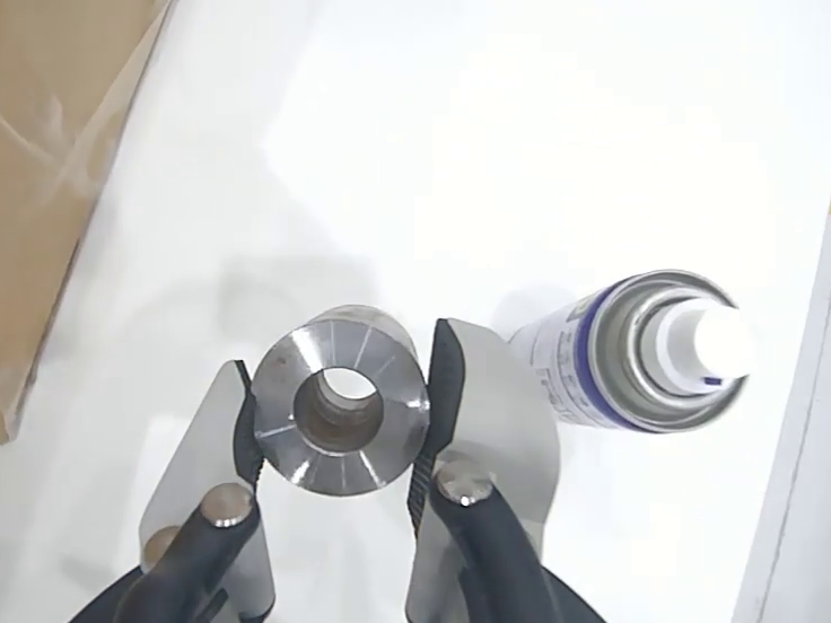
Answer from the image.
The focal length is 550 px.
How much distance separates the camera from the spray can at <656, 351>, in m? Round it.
About 0.13 m
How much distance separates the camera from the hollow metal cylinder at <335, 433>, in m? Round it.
About 0.12 m
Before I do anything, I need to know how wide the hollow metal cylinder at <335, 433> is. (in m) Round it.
About 0.04 m
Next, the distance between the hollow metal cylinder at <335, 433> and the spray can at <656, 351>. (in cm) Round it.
About 8 cm
